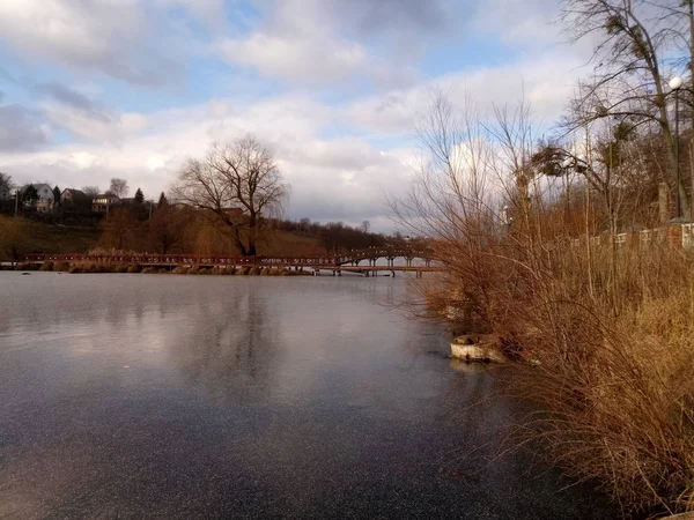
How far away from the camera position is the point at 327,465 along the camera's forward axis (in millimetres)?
4246

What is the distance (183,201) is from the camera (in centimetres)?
4197

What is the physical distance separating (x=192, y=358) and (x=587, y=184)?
6.32 meters

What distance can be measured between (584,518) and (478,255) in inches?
251

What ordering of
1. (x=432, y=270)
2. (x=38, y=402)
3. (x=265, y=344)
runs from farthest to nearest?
(x=432, y=270), (x=265, y=344), (x=38, y=402)

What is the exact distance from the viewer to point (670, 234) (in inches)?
264

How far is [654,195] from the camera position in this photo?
30.1ft

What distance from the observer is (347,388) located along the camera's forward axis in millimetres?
6613

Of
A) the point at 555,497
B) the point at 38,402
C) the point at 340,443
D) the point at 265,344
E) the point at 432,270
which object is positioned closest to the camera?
the point at 555,497

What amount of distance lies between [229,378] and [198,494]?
3.30 meters

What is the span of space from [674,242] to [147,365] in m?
7.70

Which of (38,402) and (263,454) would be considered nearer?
(263,454)

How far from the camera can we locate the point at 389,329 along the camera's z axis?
12.1 m

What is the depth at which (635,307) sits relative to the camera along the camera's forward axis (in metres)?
5.82

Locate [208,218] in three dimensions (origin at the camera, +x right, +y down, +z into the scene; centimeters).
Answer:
(-1176, -349, 4212)

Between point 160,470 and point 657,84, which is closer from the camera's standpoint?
point 160,470

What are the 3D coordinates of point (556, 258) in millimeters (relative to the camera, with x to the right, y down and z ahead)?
(2463, -20, 5809)

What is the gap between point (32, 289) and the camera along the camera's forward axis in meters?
21.6

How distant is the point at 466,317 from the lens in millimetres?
12156

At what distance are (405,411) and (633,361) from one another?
268 cm

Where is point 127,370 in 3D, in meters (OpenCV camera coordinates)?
(-3.20, 1.62, 7.24)

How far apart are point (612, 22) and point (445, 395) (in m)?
12.7
